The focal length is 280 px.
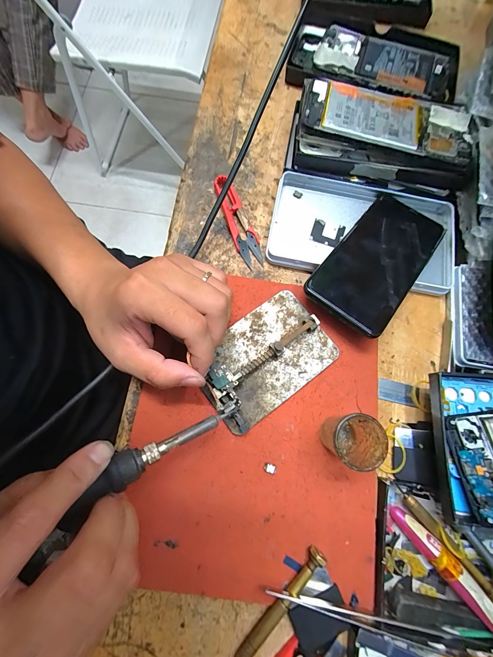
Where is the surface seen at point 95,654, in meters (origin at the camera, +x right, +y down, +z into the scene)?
(-0.106, 0.229, 0.195)

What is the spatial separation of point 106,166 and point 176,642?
1.31 m

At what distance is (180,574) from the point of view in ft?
0.68

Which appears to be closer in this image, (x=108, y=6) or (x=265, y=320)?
(x=265, y=320)

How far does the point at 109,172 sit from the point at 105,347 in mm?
1149

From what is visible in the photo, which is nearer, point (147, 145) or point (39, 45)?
point (39, 45)

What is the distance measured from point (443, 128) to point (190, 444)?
36.9 cm

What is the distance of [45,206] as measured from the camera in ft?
0.88

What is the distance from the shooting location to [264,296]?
26.2 cm

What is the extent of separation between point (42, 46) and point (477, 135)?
1190 millimetres

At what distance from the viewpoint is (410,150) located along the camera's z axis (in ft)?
0.84

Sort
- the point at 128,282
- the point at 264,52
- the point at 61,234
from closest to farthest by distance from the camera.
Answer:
1. the point at 128,282
2. the point at 61,234
3. the point at 264,52

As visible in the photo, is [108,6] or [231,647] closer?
[231,647]

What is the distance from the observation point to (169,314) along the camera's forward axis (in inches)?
7.08

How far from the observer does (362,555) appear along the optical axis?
0.701 feet

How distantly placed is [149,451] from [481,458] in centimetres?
22.8

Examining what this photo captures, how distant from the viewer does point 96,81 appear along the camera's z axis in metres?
1.07

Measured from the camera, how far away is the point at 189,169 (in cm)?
29.8

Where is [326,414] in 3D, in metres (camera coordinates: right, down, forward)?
(0.069, 0.074, 0.238)

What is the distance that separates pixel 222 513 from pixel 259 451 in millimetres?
54

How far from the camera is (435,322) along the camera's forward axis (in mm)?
265

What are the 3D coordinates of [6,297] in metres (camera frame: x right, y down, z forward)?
(-0.232, -0.030, 0.267)

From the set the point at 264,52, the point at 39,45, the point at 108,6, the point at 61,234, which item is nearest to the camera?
the point at 61,234
